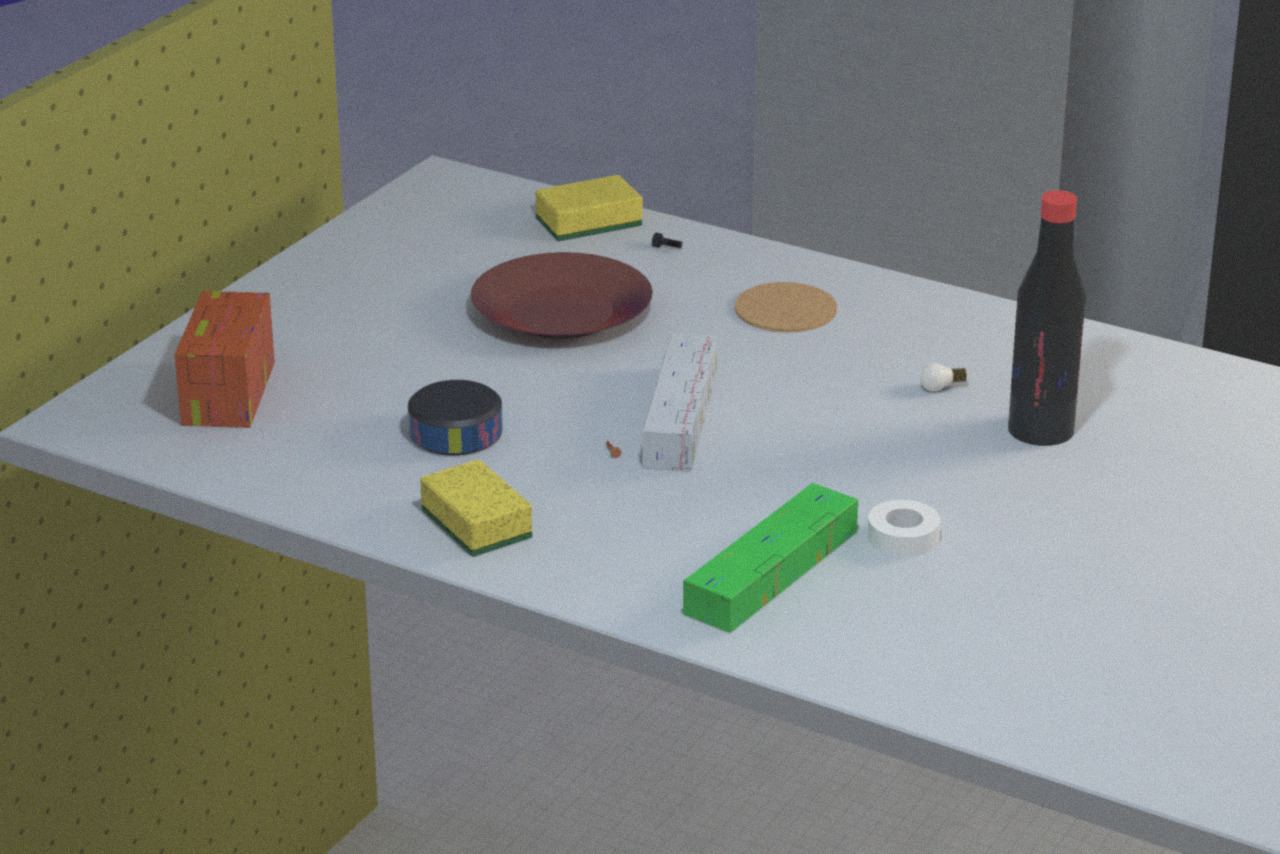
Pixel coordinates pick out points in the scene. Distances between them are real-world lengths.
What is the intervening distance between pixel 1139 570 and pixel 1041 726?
0.808 ft

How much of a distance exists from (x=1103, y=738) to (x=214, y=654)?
52.73 inches

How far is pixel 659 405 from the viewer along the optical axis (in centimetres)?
255.1

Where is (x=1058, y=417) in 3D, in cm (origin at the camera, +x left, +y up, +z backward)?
(-37.3, 0.8, -255.2)

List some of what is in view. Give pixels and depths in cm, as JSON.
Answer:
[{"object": "can", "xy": [455, 417], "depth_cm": 254.0}, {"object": "box", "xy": [770, 557], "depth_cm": 234.1}]

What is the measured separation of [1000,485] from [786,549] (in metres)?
0.254

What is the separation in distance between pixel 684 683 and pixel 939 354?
0.566 metres

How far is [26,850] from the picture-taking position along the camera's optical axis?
3.011m

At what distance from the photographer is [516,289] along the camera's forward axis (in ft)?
9.243

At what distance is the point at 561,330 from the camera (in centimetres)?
275.0

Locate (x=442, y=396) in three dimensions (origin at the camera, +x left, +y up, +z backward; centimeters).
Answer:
(17.7, 2.7, -257.4)

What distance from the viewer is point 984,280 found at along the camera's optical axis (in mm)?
4152

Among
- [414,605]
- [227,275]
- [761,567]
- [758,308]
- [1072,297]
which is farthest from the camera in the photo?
[414,605]

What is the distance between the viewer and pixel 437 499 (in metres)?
2.433

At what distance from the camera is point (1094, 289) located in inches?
168.19

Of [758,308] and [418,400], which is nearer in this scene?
[418,400]

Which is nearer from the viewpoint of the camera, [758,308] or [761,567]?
[761,567]

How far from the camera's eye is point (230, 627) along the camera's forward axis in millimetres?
3244
